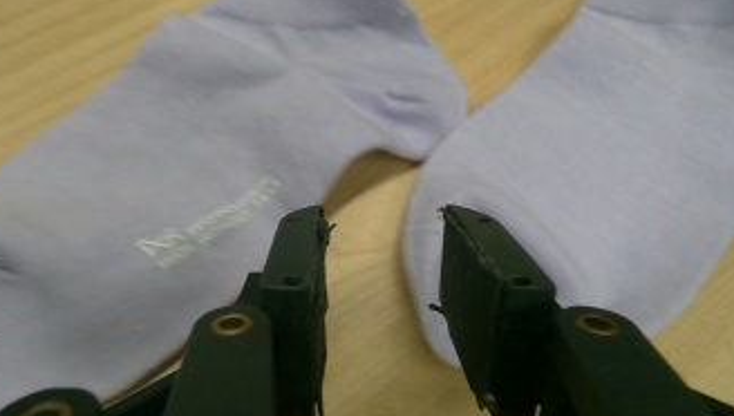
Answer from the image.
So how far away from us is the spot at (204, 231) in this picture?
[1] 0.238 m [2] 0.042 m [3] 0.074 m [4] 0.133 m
4
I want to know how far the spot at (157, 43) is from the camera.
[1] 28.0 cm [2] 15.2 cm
2
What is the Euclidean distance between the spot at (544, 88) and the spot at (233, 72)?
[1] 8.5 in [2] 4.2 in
2
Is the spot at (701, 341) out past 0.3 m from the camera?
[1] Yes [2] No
2
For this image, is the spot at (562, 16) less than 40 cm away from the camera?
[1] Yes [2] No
1
